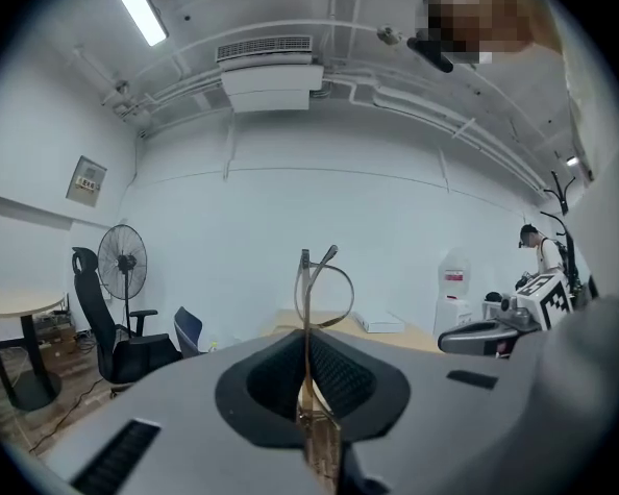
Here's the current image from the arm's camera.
Input: If I'm looking through this camera, how far away is the spot at pixel x=439, y=186 (m)?
Output: roughly 1.52 metres
Input: From the camera, how far is the spot at pixel x=444, y=271 (m)?
Output: roughly 1.32 metres
Input: In this image, is the spot at pixel x=317, y=134 over 1 metre away from the camera?
Output: yes
Input: What distance is there between the spot at pixel x=439, y=186 and the spot at pixel x=329, y=212 (m)?
Output: roughly 1.42 metres
Input: How far from the camera would you say the spot at pixel x=159, y=294 is (m)?
Output: roughly 1.29 metres
Input: How far is the spot at pixel x=329, y=212 from where the picture was taken (m)?
Output: roughly 1.45 metres
